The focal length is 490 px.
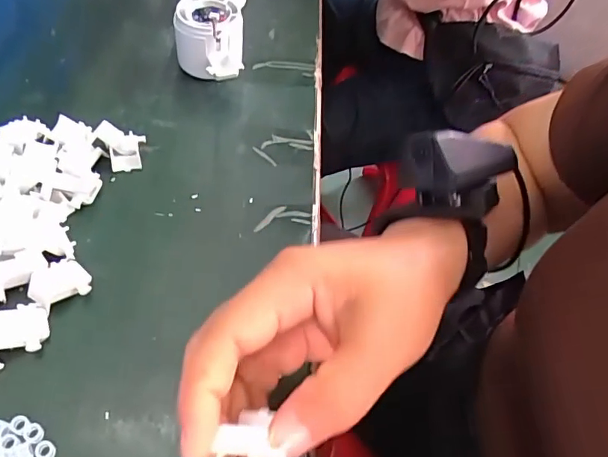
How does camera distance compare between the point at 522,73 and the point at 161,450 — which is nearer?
the point at 161,450

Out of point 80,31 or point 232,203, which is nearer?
point 232,203

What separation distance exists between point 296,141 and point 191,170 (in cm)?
9.0

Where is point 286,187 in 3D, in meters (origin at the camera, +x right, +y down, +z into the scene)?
(-0.013, -0.030, 0.365)

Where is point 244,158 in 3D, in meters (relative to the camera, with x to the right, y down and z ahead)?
(-0.047, -0.054, 0.379)

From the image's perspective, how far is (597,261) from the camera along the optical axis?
254 mm

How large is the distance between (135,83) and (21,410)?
0.291 m

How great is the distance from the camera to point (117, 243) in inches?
12.54

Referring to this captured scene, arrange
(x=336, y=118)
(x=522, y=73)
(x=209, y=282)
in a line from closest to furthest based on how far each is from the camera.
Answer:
(x=209, y=282) → (x=522, y=73) → (x=336, y=118)

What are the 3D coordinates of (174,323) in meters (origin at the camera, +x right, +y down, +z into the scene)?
(-0.078, 0.057, 0.290)

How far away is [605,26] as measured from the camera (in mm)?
1685

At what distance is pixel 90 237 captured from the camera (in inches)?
12.36

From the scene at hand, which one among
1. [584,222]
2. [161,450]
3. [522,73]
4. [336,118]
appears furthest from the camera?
[336,118]

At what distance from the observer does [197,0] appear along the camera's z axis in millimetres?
415

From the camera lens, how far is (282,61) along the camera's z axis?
0.463 meters

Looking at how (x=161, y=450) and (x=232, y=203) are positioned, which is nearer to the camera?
(x=161, y=450)

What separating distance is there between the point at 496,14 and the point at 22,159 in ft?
2.089

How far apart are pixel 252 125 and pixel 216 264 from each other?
0.136m

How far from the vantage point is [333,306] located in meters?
0.198

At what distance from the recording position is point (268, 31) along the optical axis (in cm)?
49.8

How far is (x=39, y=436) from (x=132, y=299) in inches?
3.47

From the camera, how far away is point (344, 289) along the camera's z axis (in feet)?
0.663

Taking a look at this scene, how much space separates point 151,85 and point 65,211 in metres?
0.160
